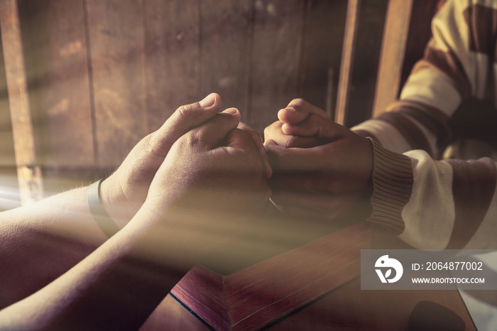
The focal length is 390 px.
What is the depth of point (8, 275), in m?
0.333
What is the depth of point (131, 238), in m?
0.267
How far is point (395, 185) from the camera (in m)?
0.366
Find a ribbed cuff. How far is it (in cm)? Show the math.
Position in the image: (390, 187)
Endpoints: (390, 150), (390, 230)
Span in the image = 230 − 150 = 80 px
Real span ≈ 7.5 cm
Depth = focal length × real span / span in the image = 390 × 7.5 / 80 = 36.6 cm
